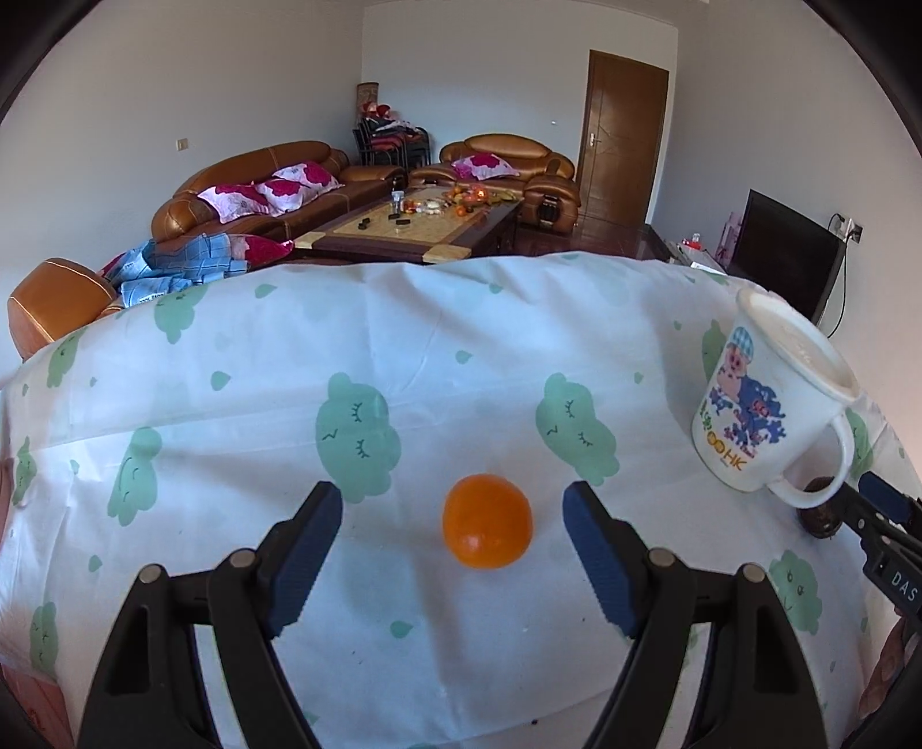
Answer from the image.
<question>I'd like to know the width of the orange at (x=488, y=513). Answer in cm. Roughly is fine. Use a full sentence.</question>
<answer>The span of the orange at (x=488, y=513) from edge to edge is 3 cm.</answer>
